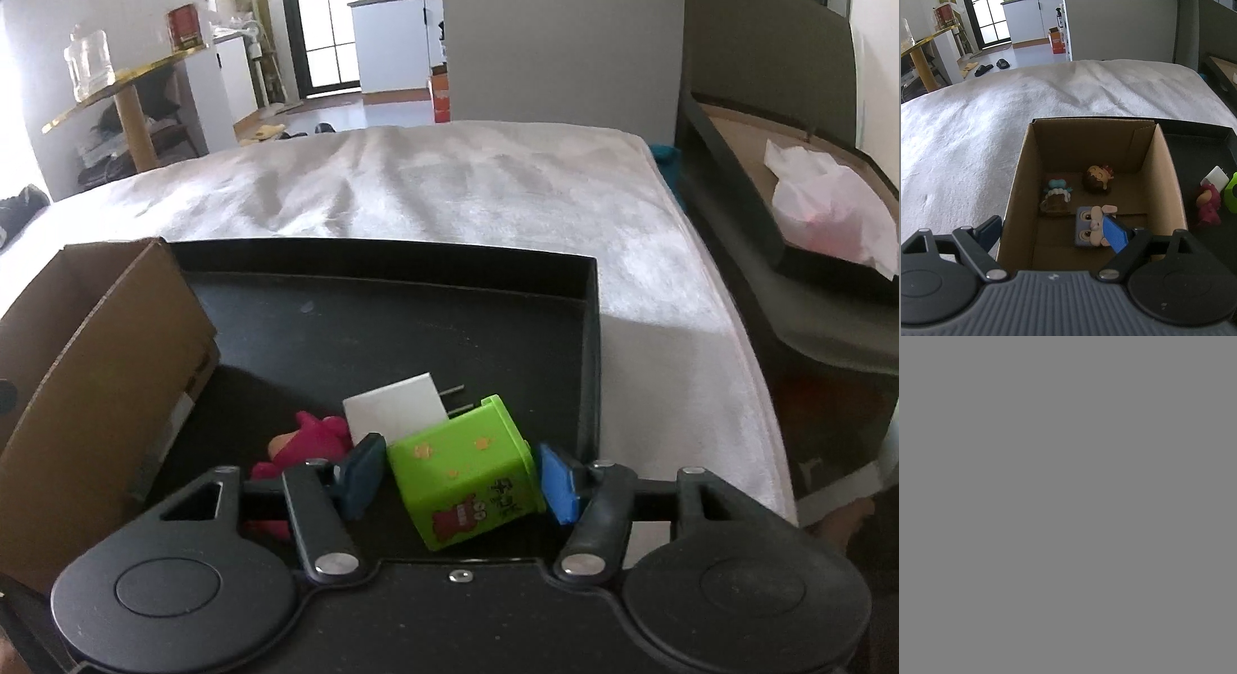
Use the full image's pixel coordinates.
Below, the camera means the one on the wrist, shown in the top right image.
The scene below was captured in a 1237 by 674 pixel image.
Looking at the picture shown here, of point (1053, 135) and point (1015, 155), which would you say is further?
point (1015, 155)

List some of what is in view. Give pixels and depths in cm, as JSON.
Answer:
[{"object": "cardboard box", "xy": [1166, 181], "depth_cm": 17.9}, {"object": "white-covered bed", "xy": [938, 155], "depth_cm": 35.5}]

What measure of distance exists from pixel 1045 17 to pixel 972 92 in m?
2.243

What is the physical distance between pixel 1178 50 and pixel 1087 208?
1.753 meters

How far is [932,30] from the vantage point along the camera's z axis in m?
0.994

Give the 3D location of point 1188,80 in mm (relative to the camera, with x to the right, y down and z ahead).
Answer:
(383, -273, 475)

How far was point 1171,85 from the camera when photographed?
1.508 ft

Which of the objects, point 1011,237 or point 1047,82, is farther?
point 1047,82

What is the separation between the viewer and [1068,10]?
1.074 meters

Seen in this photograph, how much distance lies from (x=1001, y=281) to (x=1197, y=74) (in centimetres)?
74.5

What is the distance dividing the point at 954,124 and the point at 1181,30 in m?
1.741

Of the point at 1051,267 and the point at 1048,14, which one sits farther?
the point at 1048,14

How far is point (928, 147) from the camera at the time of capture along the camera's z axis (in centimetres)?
38.1

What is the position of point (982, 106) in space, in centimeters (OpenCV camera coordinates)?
(-23.3, -16.9, 46.7)

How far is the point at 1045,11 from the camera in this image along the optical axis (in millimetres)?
1892

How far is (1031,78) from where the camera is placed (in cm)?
53.5

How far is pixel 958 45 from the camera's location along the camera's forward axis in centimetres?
221.2

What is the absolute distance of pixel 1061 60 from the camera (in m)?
1.785
